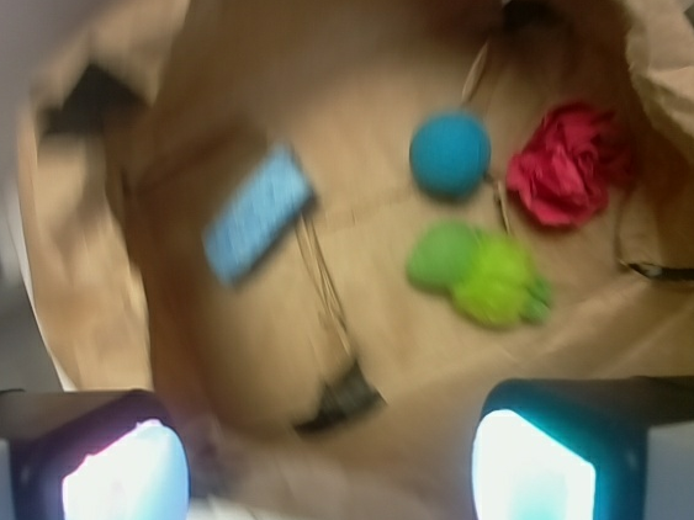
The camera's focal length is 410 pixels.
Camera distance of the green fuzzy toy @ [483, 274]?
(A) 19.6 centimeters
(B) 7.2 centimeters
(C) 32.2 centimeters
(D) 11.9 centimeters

(A) 19.6 centimeters

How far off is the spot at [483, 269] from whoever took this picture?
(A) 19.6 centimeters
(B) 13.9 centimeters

(A) 19.6 centimeters

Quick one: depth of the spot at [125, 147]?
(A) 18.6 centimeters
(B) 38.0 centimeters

(A) 18.6 centimeters

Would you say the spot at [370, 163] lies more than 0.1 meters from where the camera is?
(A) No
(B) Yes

(B) Yes

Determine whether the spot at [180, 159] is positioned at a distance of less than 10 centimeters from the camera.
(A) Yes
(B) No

(B) No

